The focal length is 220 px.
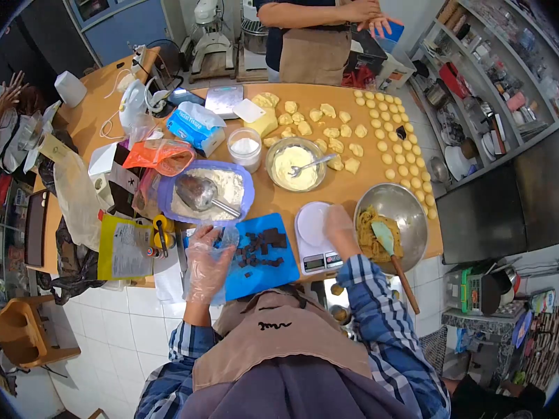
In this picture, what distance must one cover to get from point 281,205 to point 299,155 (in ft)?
0.54

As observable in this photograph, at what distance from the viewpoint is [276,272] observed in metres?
0.57

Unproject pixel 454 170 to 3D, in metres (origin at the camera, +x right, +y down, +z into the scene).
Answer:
(1.480, -0.329, 1.343)

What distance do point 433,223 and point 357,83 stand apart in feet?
5.14

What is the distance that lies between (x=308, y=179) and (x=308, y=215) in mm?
105

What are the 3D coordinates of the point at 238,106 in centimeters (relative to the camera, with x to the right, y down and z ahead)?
(-14.2, -35.8, 67.7)

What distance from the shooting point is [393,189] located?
23.07 inches

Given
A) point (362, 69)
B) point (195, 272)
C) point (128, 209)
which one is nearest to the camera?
point (195, 272)

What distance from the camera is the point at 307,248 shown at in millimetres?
581

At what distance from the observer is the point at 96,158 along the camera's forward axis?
0.54 metres

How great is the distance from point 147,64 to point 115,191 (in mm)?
801

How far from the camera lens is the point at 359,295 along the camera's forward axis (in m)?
0.37

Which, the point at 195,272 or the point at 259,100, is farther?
the point at 259,100

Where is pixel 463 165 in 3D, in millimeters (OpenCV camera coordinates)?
(1623, -391, 1339)

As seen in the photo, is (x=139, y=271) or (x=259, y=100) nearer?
(x=139, y=271)

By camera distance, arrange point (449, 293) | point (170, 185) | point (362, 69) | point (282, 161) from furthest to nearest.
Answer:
point (362, 69), point (449, 293), point (282, 161), point (170, 185)

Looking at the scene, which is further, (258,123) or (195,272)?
(258,123)

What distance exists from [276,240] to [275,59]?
67.8cm

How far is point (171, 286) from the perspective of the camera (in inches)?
20.76

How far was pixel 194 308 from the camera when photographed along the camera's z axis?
0.32 metres

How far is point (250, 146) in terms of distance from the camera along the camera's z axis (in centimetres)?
60.3

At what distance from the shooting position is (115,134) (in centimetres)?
63.1

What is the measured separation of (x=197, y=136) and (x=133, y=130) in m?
0.26
